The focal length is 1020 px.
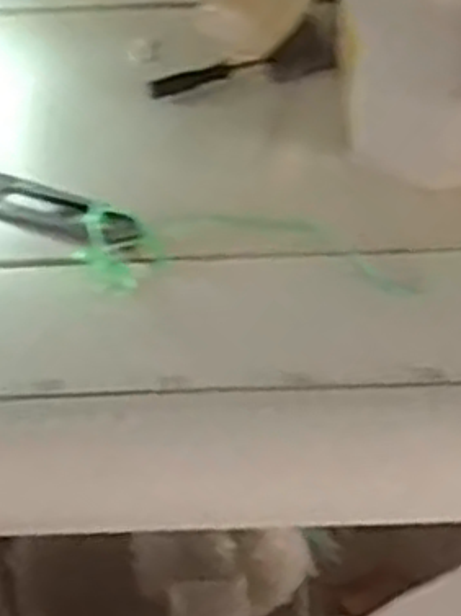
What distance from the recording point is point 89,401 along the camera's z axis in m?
0.397

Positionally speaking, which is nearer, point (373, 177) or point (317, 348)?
point (317, 348)

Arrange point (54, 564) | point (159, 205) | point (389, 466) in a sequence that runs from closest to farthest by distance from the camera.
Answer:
point (389, 466) → point (159, 205) → point (54, 564)

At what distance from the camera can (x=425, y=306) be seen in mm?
423

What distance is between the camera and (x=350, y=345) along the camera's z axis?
0.413 meters

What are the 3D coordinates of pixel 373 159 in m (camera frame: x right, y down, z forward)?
(0.065, -0.068, 0.465)

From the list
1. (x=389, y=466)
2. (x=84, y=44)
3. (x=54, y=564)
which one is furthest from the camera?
(x=54, y=564)

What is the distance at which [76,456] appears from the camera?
396 millimetres

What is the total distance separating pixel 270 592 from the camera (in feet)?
1.817

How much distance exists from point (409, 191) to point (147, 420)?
15.8 centimetres

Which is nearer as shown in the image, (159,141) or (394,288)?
(394,288)

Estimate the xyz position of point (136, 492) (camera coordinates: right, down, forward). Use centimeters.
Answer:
(-3.6, 7.1, 39.7)

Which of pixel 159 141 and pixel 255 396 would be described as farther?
pixel 159 141

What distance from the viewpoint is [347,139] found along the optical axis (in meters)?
0.473

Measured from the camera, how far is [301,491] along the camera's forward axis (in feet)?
1.294

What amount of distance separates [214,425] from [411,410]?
0.076 metres

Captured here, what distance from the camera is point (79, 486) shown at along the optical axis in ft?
1.307

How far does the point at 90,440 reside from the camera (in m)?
0.396

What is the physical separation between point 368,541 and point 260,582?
86mm

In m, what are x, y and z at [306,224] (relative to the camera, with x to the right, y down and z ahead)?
(0.034, -0.037, 0.450)

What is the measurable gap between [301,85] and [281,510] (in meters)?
0.212

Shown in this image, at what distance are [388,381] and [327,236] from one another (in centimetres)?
7.6

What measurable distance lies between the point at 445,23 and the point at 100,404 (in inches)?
7.78
